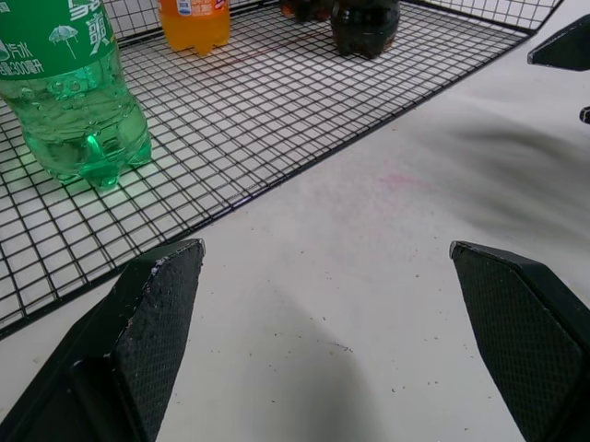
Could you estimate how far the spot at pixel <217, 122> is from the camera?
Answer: 10.0 inches
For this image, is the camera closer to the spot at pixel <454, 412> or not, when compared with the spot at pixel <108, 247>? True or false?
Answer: true
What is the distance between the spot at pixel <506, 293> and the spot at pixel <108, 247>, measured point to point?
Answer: 6.7 inches
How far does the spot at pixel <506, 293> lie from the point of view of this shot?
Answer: 3.0 inches
